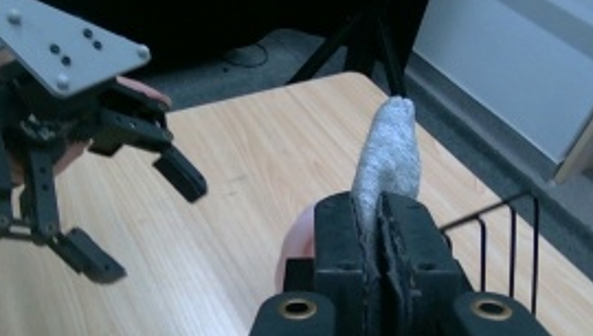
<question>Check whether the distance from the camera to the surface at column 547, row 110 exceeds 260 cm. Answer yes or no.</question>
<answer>No.</answer>
